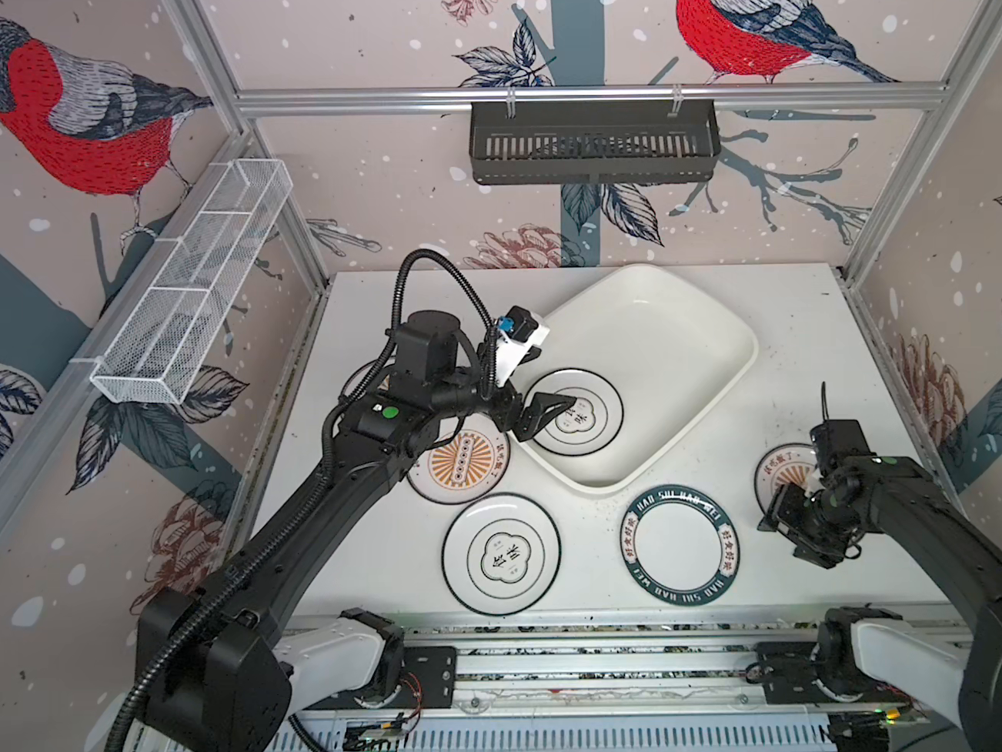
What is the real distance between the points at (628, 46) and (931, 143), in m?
0.57
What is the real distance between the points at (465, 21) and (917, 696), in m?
1.03
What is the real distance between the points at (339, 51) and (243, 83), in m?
0.18
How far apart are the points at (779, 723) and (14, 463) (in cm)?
92.3
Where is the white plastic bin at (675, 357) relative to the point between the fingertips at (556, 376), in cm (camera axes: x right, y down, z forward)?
23.3, -0.3, 34.8
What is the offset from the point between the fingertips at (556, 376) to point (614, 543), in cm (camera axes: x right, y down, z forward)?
9.0, 26.9, 11.4
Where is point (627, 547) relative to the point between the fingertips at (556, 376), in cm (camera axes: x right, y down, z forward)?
10.9, 27.1, 10.3
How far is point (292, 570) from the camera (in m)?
0.44
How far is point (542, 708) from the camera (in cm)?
72.8
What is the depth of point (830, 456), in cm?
71.9
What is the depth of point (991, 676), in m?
0.42
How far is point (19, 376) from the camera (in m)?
0.60
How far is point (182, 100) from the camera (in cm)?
85.7
